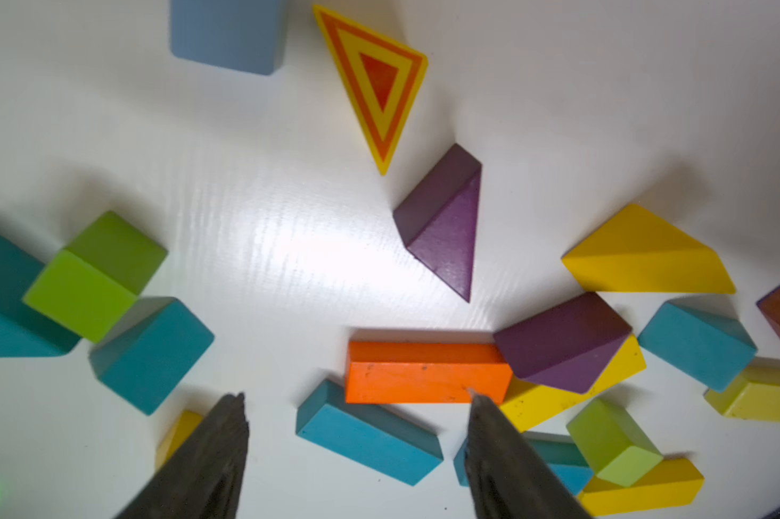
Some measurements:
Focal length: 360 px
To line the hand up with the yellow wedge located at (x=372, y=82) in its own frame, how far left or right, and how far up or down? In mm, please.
Right 5 millimetres, up 72 millimetres.
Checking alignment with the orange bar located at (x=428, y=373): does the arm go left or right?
Right.
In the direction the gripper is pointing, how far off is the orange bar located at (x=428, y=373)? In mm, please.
68 millimetres.
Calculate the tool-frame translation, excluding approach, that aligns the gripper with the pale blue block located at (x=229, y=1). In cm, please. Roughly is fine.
Left 4 centimetres, up 9 centimetres.
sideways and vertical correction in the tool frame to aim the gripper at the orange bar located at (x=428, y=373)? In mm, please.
Right 37 millimetres, down 66 millimetres.
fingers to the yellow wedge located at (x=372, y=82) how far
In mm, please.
91 millimetres.
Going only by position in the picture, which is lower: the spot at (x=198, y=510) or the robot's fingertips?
The spot at (x=198, y=510).
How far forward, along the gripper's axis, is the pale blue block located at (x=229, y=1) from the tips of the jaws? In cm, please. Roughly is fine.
5 centimetres.
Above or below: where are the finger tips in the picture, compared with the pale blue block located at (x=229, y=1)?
Below.
